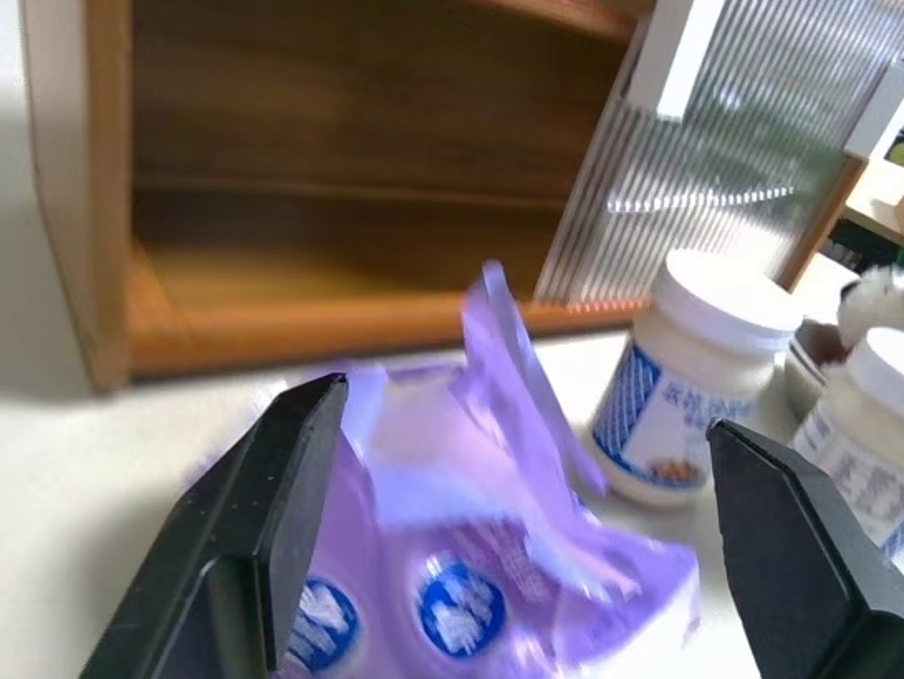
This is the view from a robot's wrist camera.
required jaw opening for the blue label at x=462, y=605 - 2.0 centimeters
range to the blue label at x=462, y=605 - 15.2 centimeters
